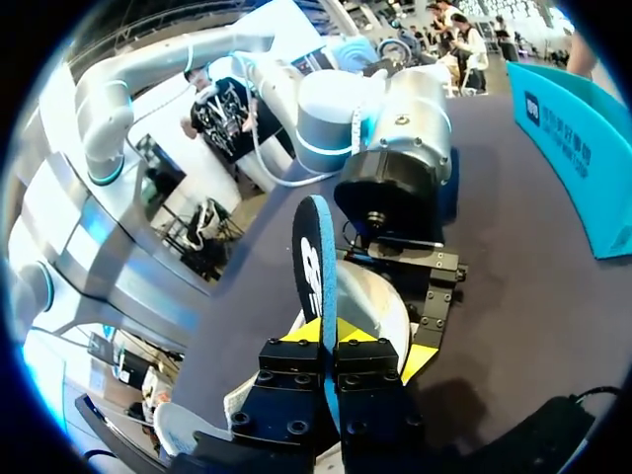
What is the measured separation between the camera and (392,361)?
73 millimetres

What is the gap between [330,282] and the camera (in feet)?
0.310

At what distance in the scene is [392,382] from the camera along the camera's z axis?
6.4 cm

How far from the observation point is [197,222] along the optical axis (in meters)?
1.810

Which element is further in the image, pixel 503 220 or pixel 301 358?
pixel 503 220

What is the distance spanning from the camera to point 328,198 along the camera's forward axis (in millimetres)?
384

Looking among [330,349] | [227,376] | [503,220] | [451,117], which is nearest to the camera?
[330,349]

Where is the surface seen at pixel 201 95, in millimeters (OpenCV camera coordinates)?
(-936, -1079, 1014)

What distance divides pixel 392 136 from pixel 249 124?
1.387 meters

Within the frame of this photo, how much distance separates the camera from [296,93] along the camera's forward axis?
28.8cm

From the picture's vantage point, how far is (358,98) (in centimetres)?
20.9

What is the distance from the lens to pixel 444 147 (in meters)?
0.172

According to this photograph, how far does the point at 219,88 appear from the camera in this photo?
105.9 cm

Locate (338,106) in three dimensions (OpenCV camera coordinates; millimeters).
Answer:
(10, -164, 211)

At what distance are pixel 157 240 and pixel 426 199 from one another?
789mm

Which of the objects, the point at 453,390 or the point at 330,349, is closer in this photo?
the point at 330,349

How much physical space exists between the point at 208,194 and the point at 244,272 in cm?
277.4

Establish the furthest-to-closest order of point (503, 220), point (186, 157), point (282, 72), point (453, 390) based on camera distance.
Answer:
point (186, 157) → point (282, 72) → point (503, 220) → point (453, 390)

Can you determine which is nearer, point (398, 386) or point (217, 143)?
point (398, 386)

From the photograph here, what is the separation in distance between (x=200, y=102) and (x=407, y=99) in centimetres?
159.7

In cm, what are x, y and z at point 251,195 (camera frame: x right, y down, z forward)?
(-120.8, -73.4, 298.1)

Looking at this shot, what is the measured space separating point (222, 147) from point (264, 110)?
420 millimetres

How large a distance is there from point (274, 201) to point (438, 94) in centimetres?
42.2
